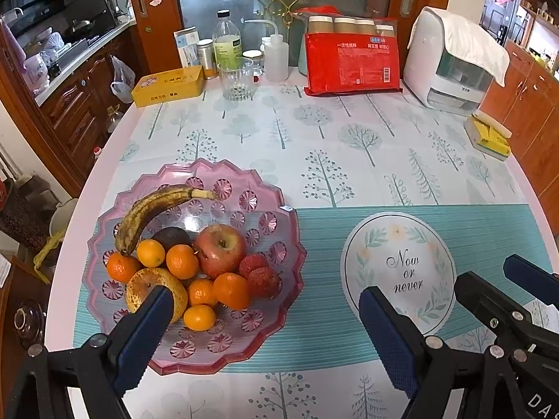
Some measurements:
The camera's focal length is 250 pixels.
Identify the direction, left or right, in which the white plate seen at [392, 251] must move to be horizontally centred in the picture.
left
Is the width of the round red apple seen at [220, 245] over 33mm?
yes
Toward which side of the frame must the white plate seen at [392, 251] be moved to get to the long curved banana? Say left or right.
left
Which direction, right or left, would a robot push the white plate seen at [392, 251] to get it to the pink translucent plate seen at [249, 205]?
left
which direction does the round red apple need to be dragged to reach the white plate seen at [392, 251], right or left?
right
